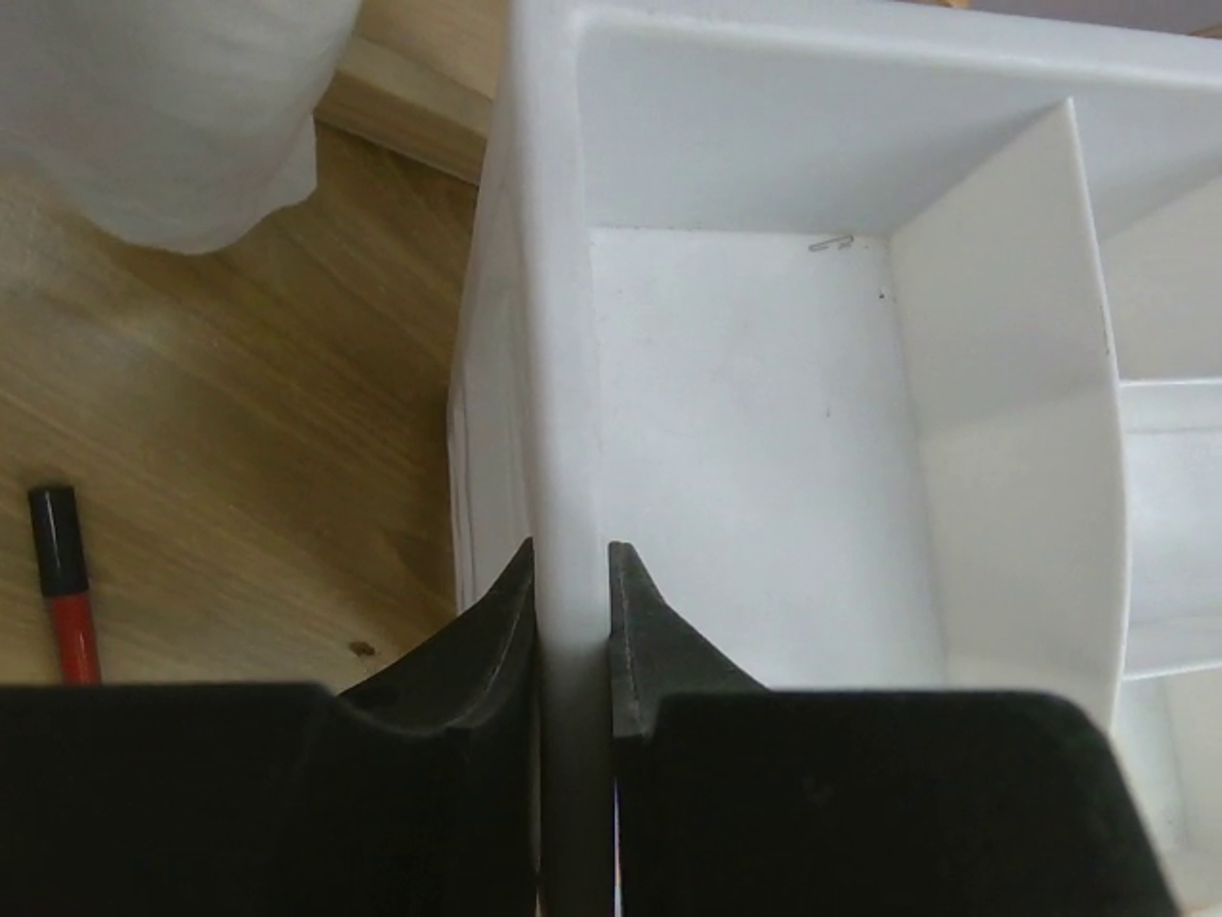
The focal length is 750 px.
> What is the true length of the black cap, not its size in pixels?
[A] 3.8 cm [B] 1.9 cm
[A]
